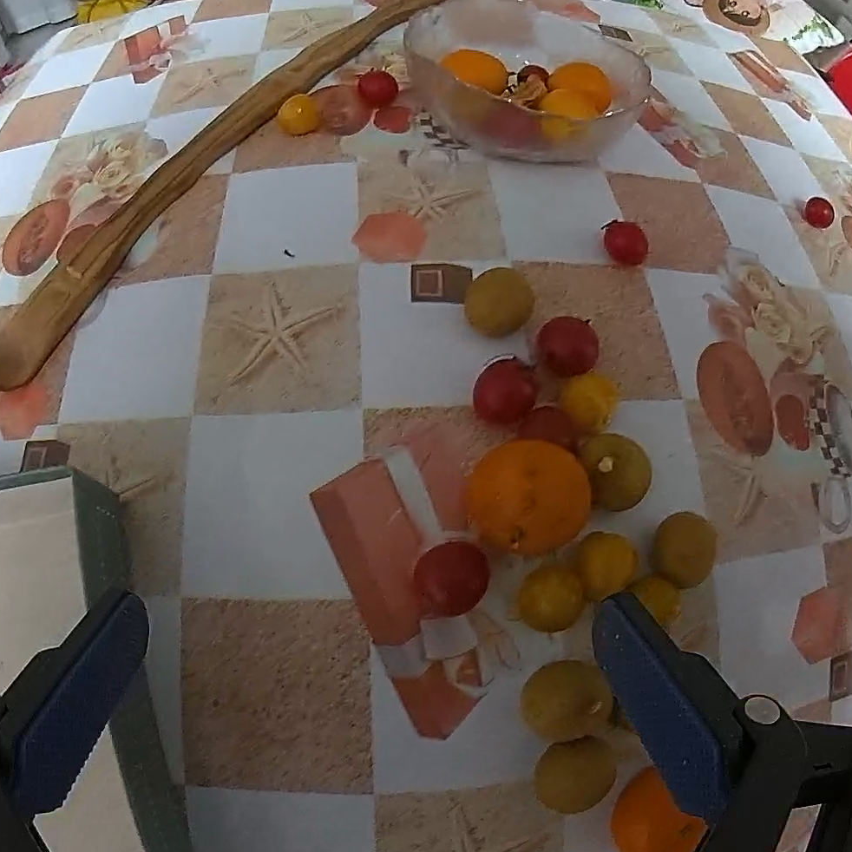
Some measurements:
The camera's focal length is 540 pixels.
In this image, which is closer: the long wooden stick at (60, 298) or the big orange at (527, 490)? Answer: The big orange.
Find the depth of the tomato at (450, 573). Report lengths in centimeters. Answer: 15.3 cm.
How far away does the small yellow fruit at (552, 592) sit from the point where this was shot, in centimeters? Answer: 15.1 cm.
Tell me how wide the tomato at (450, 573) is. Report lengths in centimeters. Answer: 2.3 cm.
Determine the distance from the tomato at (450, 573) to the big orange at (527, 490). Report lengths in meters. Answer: 0.033 m.
